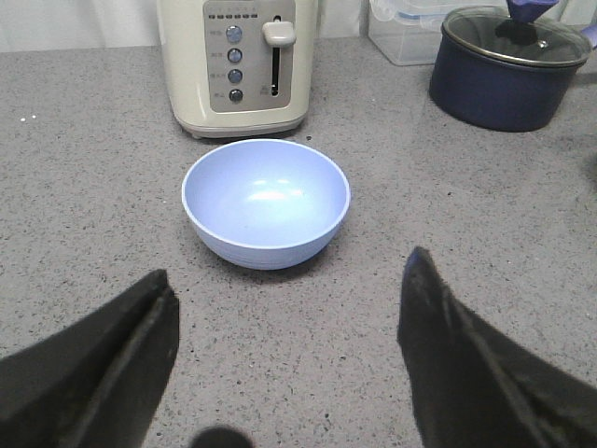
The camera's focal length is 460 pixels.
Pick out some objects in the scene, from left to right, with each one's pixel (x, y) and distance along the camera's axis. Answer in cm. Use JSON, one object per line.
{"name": "light blue bowl", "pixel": [262, 203], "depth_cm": 41.4}
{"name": "clear plastic container", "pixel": [407, 32], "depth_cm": 62.6}
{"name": "dark blue pot", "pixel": [477, 89], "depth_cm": 52.2}
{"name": "glass pot lid", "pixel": [499, 23], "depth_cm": 54.9}

